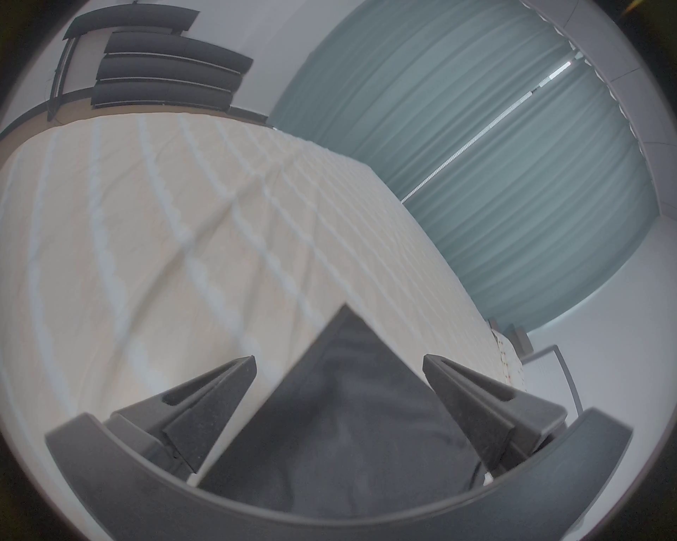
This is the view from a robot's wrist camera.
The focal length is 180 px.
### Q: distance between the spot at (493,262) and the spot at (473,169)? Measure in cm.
Approximately 71.5 centimetres

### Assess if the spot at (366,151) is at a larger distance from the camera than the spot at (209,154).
Yes

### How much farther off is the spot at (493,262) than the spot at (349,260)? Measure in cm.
Approximately 85.3 centimetres

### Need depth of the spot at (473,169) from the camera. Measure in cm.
Approximately 99.7 centimetres

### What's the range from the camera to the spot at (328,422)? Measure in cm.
Approximately 13.4 centimetres

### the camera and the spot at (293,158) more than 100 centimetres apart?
No

